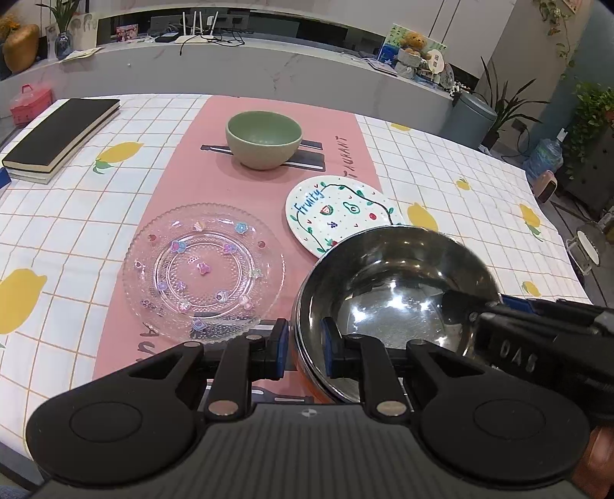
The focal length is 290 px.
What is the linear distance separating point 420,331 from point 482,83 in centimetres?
210.6

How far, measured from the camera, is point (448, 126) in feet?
4.576

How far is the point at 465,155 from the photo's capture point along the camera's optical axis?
1.868 feet

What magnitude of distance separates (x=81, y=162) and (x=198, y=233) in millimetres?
243

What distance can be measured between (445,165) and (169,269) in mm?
518

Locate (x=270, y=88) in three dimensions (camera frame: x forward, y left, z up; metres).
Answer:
(1.308, 0.198, 0.880)

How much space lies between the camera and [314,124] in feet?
1.543

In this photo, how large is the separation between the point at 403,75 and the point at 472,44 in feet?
2.011

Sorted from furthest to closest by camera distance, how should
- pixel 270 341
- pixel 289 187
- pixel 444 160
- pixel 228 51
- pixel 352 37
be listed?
pixel 352 37
pixel 228 51
pixel 444 160
pixel 289 187
pixel 270 341

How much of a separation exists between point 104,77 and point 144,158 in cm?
146.2

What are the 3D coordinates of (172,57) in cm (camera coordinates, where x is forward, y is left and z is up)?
(108.0, 69.4, 102.0)

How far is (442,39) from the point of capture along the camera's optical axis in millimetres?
1236

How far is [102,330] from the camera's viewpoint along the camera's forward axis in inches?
7.61

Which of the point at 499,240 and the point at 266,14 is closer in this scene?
the point at 499,240

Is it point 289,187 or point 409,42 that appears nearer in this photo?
point 289,187

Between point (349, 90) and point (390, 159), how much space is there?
1.144m

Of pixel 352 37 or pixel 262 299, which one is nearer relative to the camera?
pixel 262 299

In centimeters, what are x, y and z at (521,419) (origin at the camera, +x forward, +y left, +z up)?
(4.4, -4.9, -3.8)

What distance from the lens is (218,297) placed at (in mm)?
238

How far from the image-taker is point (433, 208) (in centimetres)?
39.8

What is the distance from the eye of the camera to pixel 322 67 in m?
1.233

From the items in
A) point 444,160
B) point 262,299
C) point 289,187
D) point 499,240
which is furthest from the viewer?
point 444,160

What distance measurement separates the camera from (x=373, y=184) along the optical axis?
0.394 metres
